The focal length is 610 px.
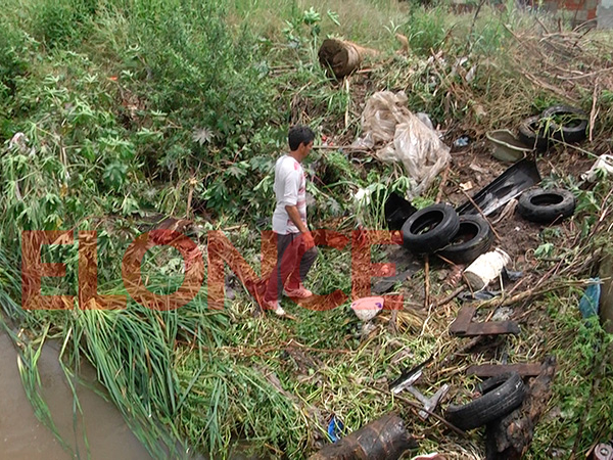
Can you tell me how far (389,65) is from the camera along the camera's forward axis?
6.99m

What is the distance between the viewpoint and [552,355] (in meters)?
4.02

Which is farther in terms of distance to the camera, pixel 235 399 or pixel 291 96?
pixel 291 96

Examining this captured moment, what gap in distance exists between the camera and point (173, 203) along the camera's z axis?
5938mm

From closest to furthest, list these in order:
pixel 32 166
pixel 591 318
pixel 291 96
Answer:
1. pixel 591 318
2. pixel 32 166
3. pixel 291 96

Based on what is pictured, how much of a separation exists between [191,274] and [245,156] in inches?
62.1

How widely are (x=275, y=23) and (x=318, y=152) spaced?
2369 millimetres

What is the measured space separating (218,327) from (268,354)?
17.8 inches

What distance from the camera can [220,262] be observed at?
5.33m

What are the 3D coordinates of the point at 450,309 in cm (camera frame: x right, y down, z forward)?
(112, 62, 471)

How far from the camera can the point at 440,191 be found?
19.1ft

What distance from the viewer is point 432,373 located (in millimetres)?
4203

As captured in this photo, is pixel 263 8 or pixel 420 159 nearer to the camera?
pixel 420 159

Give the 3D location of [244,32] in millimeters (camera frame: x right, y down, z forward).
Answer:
(-663, -2131, 6646)

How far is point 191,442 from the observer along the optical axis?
4.11 m

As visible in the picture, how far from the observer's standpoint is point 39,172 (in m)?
5.28

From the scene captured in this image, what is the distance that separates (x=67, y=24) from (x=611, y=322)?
6968 millimetres

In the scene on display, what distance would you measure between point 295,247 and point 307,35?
145 inches

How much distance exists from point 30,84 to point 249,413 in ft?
15.1

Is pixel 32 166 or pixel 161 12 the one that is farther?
pixel 161 12

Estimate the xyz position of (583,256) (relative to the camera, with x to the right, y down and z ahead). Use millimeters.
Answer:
(2104, 198, 4532)

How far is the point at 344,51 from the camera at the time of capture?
6862 millimetres

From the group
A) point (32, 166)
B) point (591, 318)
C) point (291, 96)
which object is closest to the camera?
point (591, 318)
